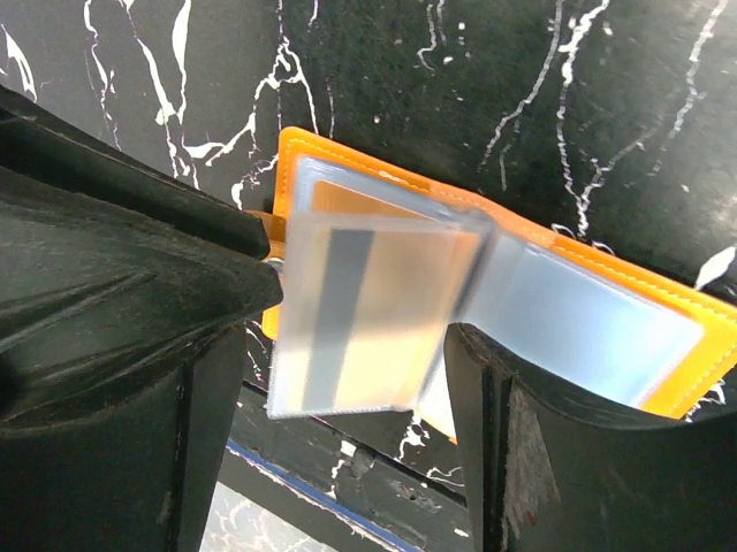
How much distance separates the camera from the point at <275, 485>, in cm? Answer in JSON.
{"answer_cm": 30.0}
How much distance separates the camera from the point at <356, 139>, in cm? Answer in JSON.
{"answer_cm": 15.5}
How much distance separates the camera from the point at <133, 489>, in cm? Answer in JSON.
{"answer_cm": 7.4}
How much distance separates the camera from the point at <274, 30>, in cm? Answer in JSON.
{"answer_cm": 14.8}
